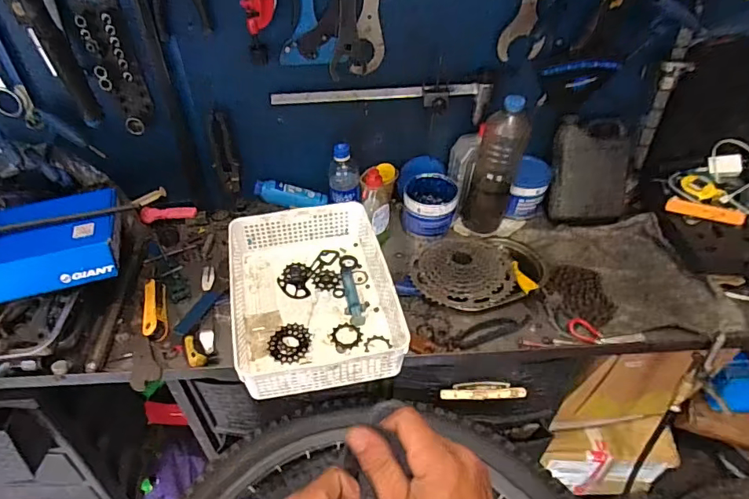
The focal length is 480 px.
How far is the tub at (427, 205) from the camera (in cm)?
94.3
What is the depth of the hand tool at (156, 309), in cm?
84.5
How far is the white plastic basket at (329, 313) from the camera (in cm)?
78.7
